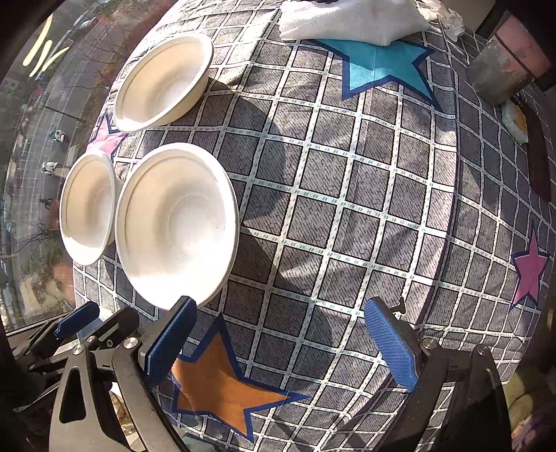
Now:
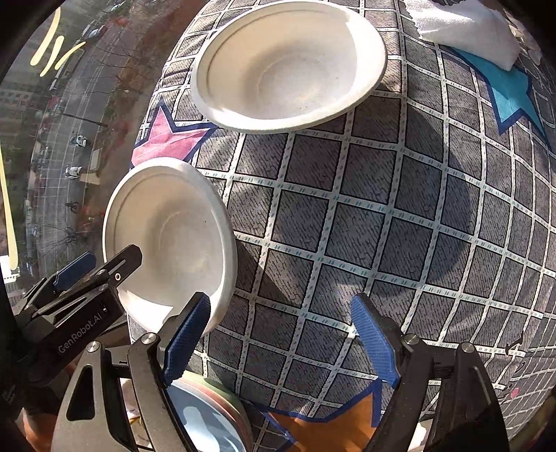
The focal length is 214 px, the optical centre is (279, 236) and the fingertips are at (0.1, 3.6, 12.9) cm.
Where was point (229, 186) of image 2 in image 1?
[131, 167]
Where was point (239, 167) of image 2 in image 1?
[137, 154]
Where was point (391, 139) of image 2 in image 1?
[219, 123]
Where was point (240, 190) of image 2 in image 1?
[136, 169]
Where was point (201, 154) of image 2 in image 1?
[121, 148]
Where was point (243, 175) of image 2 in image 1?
[139, 159]
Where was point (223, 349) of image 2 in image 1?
[123, 285]
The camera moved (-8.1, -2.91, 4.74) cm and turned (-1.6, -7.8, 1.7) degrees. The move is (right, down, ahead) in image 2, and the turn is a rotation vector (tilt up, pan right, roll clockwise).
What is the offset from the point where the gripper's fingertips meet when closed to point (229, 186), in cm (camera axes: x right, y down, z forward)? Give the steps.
Same point in image 1: (131, 167)
Lens distortion: too large to triangulate
Depth ~ 16.0 cm
Right of the camera ~ -3.9 cm
Down from the camera ~ -3.9 cm
From the fingertips = (right, down, depth) - fingertips = (-3.9, -3.9, 16.0) - (0.1, 3.6, 12.9) = (-4.0, -7.5, 3.1) cm
Is that point where the fingertips would close? no
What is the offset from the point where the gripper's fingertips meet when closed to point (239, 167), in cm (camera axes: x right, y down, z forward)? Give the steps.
Same point in image 1: (137, 154)
Lens distortion: too large to triangulate
Depth ~ 15.7 cm
Right of the camera ~ -3.1 cm
Down from the camera ~ -5.3 cm
From the fingertips = (right, down, depth) - fingertips = (-3.1, -5.3, 15.7) - (0.1, 3.6, 12.9) = (-3.2, -8.9, 2.8) cm
Is that point where the fingertips would close? no
